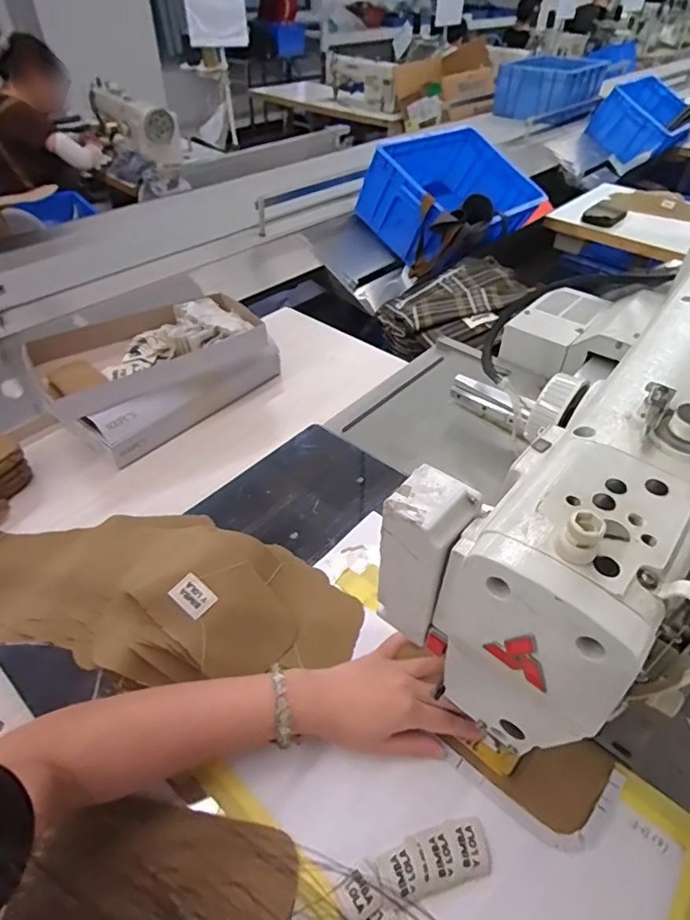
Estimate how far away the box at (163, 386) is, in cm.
78.3
